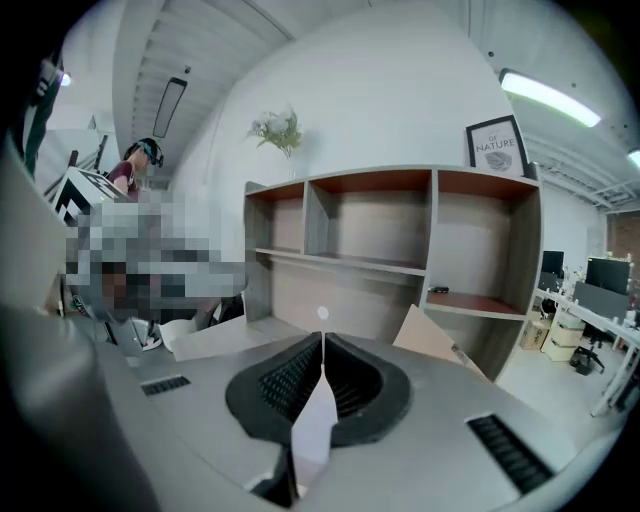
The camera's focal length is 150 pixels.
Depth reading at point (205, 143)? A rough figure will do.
~1305 millimeters
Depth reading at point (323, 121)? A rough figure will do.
~532 millimeters
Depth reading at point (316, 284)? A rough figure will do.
~600 millimeters
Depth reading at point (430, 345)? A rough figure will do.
~211 millimeters
